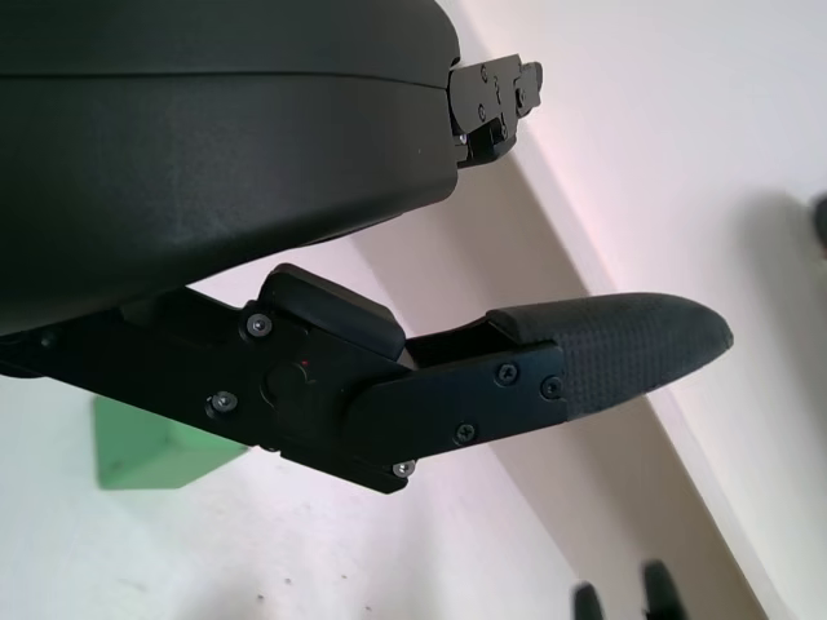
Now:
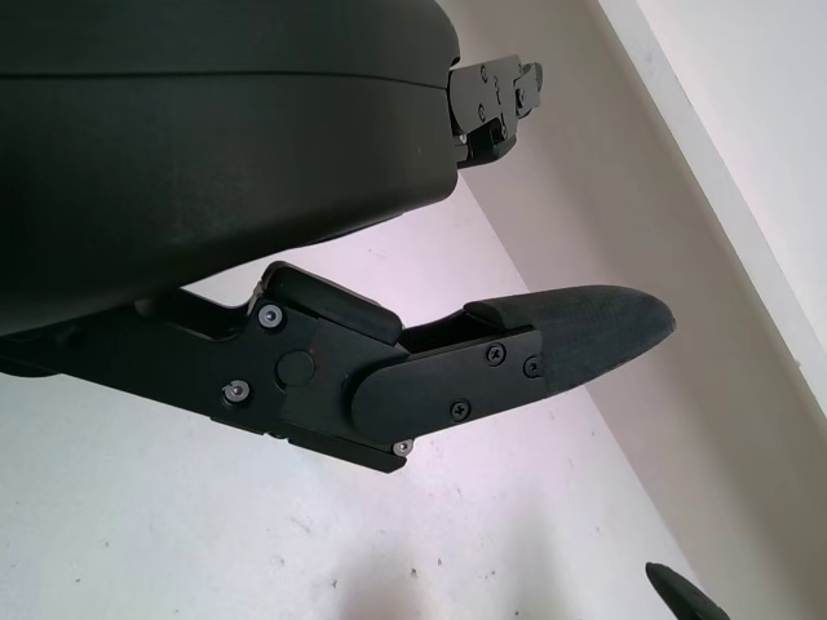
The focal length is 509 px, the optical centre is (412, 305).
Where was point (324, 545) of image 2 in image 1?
[160, 597]
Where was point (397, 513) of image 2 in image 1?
[241, 545]
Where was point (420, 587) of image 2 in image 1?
[267, 609]
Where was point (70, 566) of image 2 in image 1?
out of view
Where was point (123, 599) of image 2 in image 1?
out of view
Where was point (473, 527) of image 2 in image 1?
[323, 539]
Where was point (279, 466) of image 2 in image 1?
[106, 530]
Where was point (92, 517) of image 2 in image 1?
out of view
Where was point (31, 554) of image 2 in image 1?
out of view
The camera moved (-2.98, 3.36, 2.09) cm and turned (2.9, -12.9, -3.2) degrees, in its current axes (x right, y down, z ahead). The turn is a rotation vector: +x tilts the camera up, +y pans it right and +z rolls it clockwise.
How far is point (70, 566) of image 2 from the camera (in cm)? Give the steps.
In image 1: out of view, so can't triangulate
Estimated depth ≈ 14.2 cm
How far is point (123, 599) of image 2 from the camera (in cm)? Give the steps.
In image 1: out of view, so can't triangulate
Estimated depth ≈ 14.8 cm
